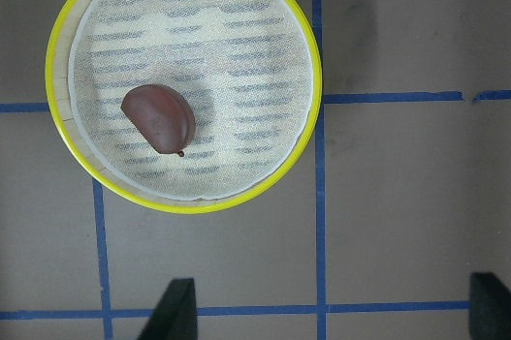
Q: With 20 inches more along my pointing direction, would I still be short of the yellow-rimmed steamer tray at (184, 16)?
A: No
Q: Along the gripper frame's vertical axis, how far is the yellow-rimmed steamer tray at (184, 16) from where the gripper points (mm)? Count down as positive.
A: -126
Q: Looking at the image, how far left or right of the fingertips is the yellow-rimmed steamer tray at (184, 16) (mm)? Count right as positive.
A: -110
